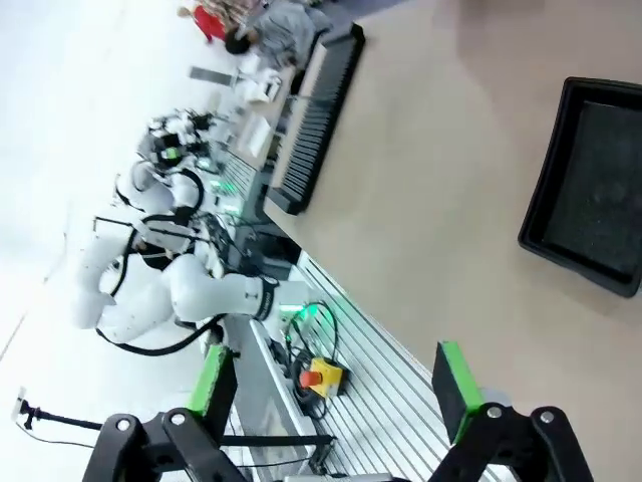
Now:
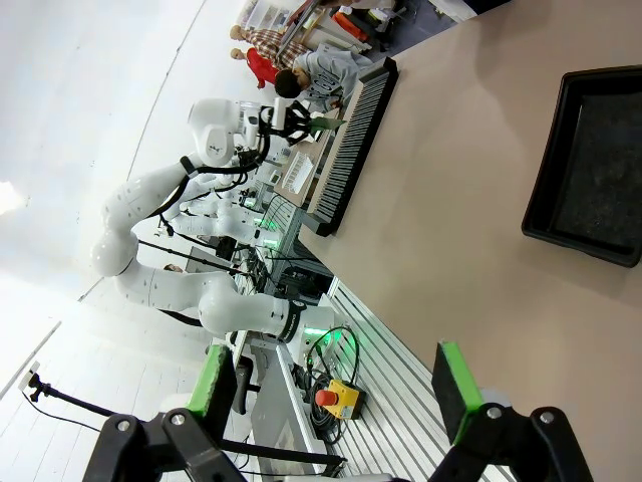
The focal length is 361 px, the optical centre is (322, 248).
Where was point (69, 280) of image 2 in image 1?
[31, 264]
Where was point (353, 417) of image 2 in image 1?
[338, 393]
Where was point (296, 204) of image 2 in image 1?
[255, 167]
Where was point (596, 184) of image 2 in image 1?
[595, 201]
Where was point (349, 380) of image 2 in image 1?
[330, 356]
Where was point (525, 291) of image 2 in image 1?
[518, 300]
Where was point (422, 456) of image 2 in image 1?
[412, 433]
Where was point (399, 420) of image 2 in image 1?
[385, 397]
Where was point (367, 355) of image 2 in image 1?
[346, 331]
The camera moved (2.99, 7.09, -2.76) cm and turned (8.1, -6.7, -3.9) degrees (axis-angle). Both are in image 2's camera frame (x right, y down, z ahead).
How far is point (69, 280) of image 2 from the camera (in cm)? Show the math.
Same point in image 1: (31, 264)
Lens distortion: too large to triangulate
Depth by eye ≈ 436.0 cm
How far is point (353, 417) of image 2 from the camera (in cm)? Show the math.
Same point in image 1: (338, 393)
Lens distortion: too large to triangulate
Depth by eye ≈ 80.7 cm
